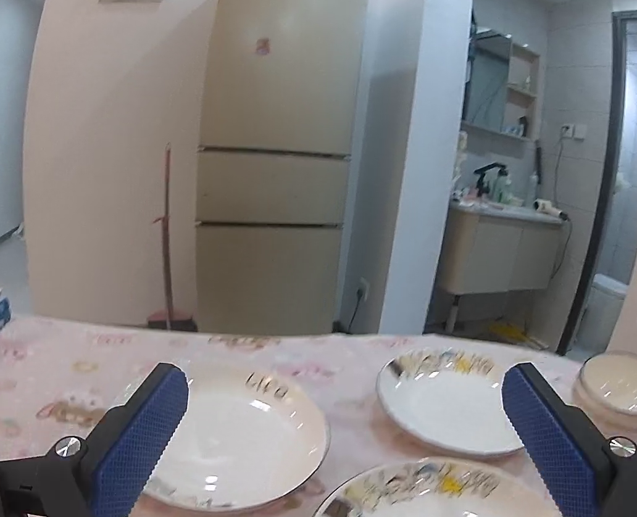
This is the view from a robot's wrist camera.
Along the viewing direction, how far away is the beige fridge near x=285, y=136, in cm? 121.6 cm
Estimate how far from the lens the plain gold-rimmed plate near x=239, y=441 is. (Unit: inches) 12.9 in
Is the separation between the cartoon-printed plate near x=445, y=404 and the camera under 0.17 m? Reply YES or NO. NO
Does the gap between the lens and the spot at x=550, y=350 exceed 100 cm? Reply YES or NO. YES
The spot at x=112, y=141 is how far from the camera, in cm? 146.7 cm
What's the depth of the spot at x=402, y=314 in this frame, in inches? 65.7 in
